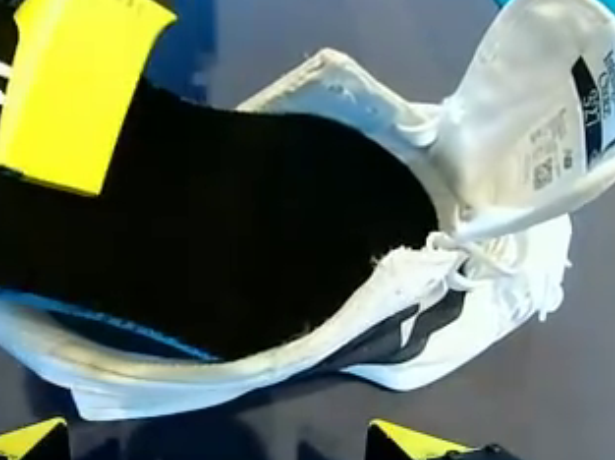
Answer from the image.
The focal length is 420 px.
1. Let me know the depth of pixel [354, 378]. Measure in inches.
7.7 in.
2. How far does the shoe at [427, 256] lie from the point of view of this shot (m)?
0.107 m.
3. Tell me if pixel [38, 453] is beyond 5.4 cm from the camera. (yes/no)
Yes.
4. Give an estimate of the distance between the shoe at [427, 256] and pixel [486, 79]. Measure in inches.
2.6 in.
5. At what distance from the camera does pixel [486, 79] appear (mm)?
124 mm.
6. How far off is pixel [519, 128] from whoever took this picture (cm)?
12.1 cm.
